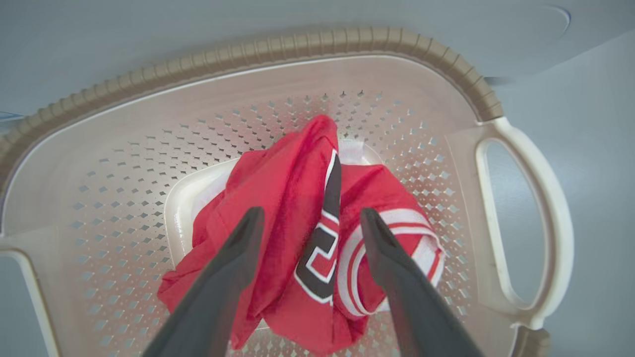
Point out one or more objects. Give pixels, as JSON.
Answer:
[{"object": "clothes", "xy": [288, 198]}, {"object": "basket", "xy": [297, 49]}]

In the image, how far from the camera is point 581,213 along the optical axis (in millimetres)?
347

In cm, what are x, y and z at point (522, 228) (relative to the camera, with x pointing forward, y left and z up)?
(32.7, -28.3, -5.1)

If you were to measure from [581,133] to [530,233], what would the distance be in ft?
0.557

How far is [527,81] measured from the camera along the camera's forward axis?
0.310 meters

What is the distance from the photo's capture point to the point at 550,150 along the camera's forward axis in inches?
12.81

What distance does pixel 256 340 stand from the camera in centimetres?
21.5

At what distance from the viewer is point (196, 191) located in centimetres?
22.9

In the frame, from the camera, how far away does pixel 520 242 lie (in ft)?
1.078

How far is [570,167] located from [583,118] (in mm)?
76

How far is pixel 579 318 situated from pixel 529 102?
355 millimetres

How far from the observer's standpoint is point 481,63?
0.687 ft

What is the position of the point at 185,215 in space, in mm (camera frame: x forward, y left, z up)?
(231, 127, -23)

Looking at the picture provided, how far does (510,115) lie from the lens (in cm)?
30.7
